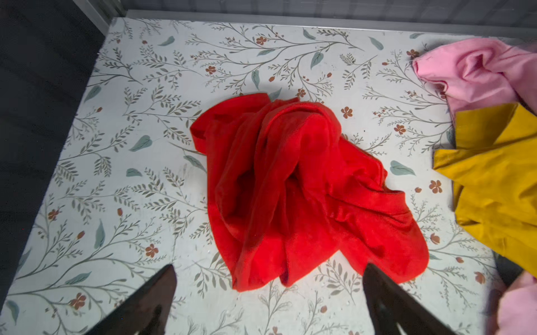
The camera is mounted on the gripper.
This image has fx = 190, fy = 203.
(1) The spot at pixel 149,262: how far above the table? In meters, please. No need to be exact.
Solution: 0.00 m
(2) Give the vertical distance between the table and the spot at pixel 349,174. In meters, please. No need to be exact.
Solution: 0.04 m
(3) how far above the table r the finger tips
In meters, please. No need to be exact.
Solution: 0.14 m
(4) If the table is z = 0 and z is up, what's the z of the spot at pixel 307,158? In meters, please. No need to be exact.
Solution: 0.07 m
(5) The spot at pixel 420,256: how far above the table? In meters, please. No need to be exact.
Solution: 0.04 m
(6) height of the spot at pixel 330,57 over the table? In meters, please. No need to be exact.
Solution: 0.00 m
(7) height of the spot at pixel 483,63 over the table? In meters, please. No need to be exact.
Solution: 0.03 m
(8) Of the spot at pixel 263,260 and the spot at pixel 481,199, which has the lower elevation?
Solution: the spot at pixel 481,199
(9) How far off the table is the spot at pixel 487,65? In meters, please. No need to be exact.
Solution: 0.03 m
